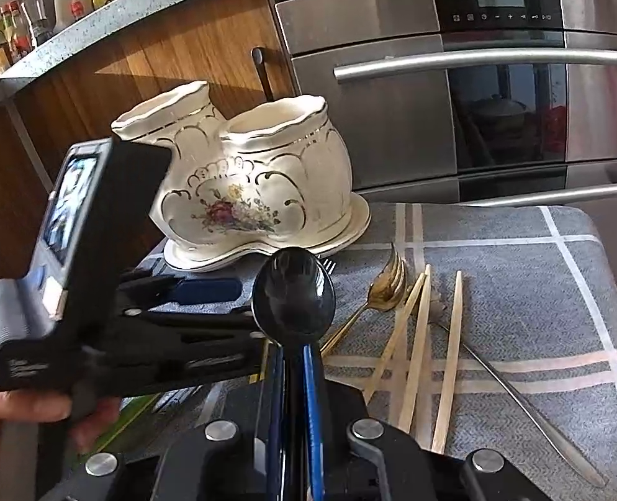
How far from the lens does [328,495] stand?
0.065 metres

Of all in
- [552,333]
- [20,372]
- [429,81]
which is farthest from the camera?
[429,81]

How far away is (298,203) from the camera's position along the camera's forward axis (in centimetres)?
25.7

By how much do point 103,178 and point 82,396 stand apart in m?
0.088

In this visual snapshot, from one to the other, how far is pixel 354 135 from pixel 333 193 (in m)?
0.271

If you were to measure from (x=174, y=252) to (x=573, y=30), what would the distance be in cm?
58.8

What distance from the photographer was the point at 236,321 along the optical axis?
0.187 metres

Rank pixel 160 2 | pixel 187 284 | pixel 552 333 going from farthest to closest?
pixel 160 2 > pixel 187 284 > pixel 552 333

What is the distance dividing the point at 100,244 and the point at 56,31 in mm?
1046

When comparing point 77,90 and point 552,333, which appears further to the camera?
point 77,90

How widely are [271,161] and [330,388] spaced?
0.580ft

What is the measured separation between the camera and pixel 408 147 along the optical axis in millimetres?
511

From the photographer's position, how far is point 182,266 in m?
0.309

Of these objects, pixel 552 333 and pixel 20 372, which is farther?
pixel 552 333

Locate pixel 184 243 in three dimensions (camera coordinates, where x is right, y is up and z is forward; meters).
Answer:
(-0.101, 0.006, 0.301)

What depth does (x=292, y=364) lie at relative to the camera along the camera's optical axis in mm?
120

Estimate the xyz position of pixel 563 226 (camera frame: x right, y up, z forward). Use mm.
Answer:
(210, 21, 264)

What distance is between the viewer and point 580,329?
0.614ft

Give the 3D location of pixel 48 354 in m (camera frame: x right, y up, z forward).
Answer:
(-0.097, -0.039, 0.116)

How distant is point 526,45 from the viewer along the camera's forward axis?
401 mm

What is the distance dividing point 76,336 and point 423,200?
50.7 centimetres

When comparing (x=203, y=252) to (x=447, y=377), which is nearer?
(x=447, y=377)

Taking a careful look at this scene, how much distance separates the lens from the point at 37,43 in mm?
616
